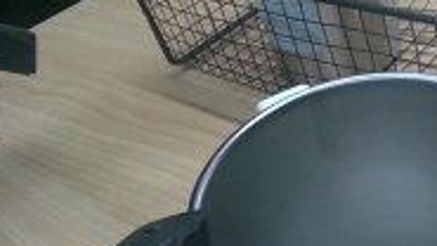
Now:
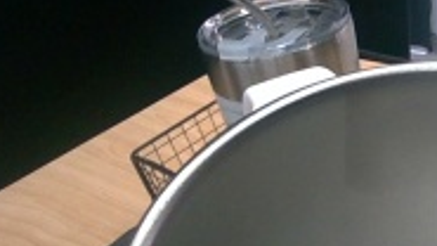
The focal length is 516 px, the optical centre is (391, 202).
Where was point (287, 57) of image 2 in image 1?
out of view
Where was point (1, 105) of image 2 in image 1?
out of view
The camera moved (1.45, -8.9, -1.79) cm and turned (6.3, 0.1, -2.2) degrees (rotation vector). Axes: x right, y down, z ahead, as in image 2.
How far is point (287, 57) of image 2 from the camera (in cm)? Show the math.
Match in image 1: out of view, so can't triangulate
Depth ≈ 26.3 cm
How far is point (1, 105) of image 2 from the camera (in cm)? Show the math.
Match in image 1: out of view, so can't triangulate
Depth ≈ 96.7 cm
